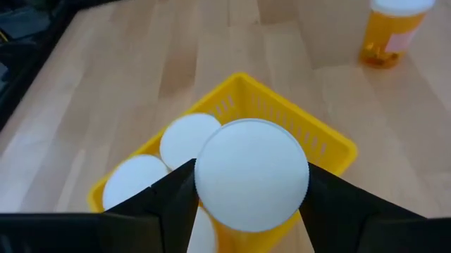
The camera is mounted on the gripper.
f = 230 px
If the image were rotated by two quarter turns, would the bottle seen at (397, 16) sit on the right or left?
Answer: left
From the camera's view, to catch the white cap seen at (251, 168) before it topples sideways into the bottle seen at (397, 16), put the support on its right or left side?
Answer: right
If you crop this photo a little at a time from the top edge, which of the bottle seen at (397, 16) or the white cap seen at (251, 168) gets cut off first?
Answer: the bottle
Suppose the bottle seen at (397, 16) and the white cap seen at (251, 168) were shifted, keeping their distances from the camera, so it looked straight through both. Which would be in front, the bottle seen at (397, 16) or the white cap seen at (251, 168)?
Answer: the white cap
